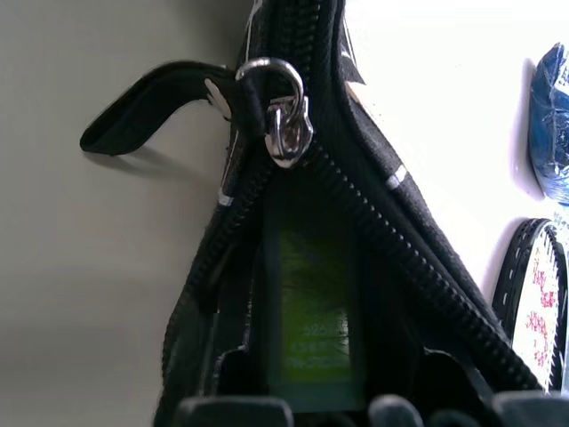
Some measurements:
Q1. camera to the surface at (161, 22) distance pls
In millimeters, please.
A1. 111 millimeters.

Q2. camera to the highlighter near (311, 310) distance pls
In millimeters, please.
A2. 61 millimeters.

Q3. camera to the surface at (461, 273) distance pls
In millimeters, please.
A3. 61 millimeters.

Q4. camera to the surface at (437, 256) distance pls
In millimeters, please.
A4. 60 millimeters.

